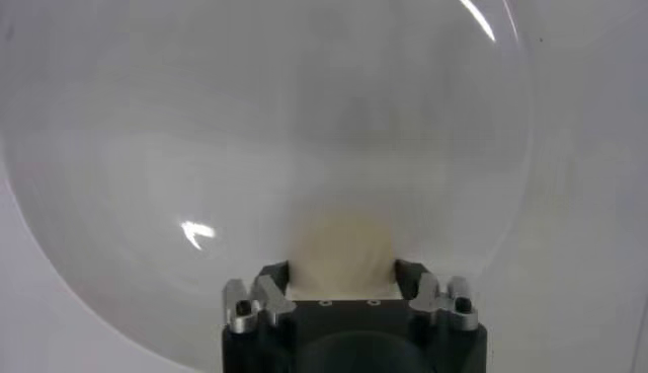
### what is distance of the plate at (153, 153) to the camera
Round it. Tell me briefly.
The plate at (153, 153) is at a depth of 20 cm.

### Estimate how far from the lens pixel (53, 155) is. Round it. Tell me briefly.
Along the camera's viewing axis, pixel (53, 155) is 19 cm out.

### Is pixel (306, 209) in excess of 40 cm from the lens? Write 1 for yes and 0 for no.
0

